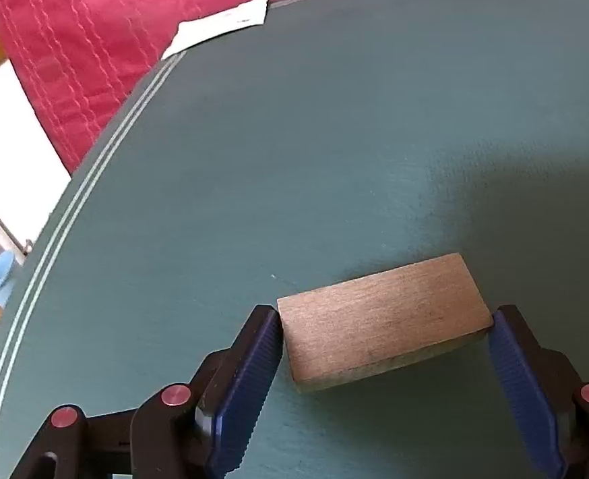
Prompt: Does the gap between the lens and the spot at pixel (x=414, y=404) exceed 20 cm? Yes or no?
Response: no

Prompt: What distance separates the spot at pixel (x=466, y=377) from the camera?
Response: 12.7 cm

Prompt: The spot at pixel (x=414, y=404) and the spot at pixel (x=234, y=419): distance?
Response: 6.9 cm

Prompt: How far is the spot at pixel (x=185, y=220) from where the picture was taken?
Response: 24.1 cm

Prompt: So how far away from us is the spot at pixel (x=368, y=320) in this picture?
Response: 11.6 cm

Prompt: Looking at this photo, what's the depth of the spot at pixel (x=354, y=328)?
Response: 11.5 cm

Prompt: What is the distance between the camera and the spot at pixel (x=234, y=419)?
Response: 8.6 cm

